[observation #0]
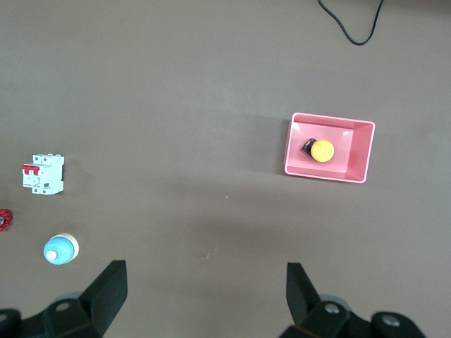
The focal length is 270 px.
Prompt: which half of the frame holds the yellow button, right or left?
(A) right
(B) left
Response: A

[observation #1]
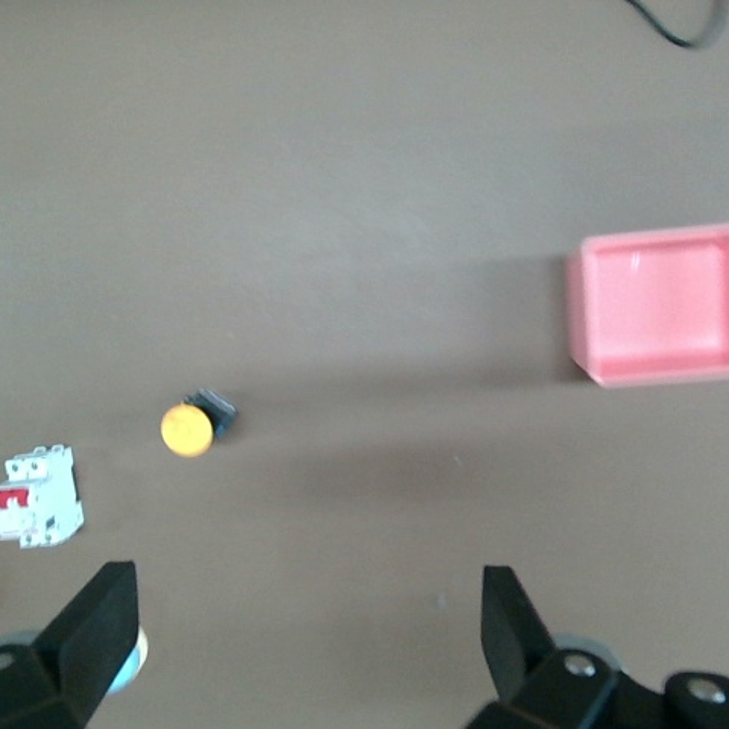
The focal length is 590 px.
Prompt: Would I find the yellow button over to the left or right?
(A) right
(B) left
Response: B

